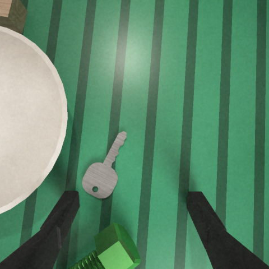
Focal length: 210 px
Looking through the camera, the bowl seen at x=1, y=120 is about 14 centimeters away.
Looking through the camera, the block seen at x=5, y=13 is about 13 centimeters away.
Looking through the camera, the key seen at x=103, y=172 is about 14 centimeters away.
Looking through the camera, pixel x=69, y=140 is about 14 centimeters away.
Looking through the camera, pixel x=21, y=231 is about 14 centimeters away.
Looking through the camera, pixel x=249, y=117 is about 15 centimeters away.
